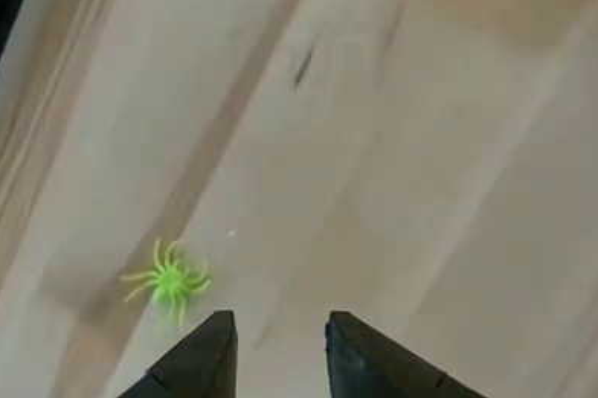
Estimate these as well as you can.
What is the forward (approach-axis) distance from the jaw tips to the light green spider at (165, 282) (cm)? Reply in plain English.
In the gripper's forward direction, the gap from the tips to the light green spider at (165, 282) measures 7.6 cm.
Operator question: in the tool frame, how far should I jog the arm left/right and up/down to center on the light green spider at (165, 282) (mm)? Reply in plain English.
The in-plane displacement from the gripper axis to the light green spider at (165, 282) amounts to 39 mm to the left and 20 mm down.
